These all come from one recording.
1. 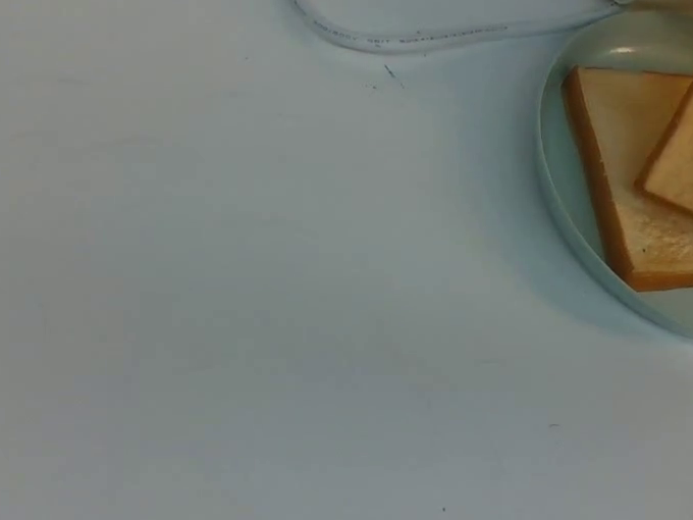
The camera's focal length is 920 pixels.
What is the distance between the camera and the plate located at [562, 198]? 42.1 cm
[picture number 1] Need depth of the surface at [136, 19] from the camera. 41.5 cm
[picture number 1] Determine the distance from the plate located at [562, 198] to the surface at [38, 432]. 24.4 cm
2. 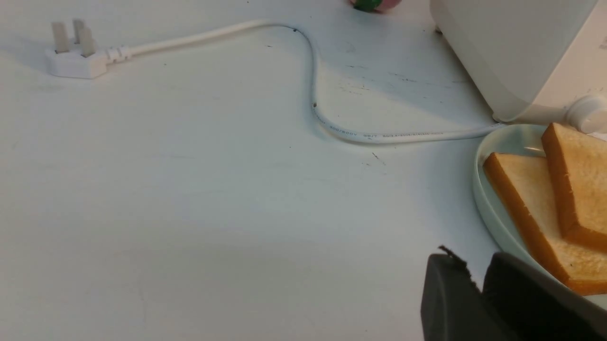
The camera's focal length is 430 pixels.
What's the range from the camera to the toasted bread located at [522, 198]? 30.2 cm
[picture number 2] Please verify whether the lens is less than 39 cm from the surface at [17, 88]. Yes
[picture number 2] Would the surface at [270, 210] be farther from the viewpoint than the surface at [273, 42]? No
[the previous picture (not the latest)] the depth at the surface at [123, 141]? 38.3 cm
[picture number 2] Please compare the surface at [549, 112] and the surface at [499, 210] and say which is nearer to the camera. The surface at [499, 210]
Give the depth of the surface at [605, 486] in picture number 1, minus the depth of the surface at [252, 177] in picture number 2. 8.4 cm
